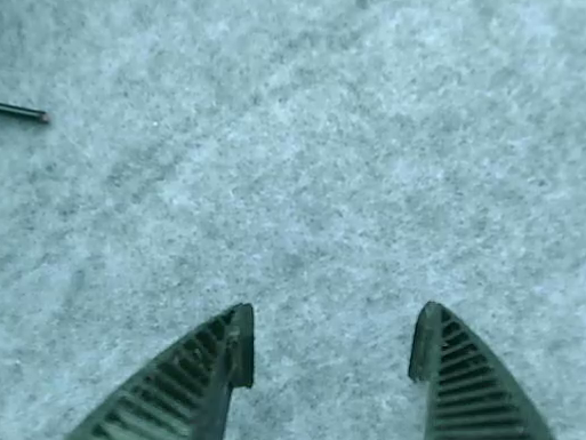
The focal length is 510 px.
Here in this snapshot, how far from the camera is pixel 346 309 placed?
134mm

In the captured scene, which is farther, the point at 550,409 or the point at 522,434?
the point at 550,409

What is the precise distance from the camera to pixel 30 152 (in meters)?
0.15

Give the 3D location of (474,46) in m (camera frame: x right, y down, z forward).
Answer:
(0.047, -0.045, 0.135)

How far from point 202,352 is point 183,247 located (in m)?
0.04

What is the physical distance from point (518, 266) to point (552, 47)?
5.7cm

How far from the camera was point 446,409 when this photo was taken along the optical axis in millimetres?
92

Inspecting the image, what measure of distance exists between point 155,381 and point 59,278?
62 millimetres

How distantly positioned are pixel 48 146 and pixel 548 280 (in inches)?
5.52

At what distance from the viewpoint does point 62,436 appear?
142 mm

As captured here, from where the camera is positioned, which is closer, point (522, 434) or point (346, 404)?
point (522, 434)

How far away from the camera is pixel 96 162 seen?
146 mm

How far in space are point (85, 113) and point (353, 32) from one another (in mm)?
79

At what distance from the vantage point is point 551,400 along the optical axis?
0.417 feet

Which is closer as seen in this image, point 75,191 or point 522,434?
point 522,434

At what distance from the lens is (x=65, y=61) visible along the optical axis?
15.0 cm

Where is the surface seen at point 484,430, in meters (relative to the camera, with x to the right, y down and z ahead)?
(0.032, 0.035, 0.087)

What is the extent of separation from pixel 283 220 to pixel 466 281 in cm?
5.0

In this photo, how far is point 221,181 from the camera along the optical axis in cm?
14.1

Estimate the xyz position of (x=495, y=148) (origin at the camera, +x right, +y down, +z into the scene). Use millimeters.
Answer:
(52, -18, 132)

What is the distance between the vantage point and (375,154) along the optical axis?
5.36 inches
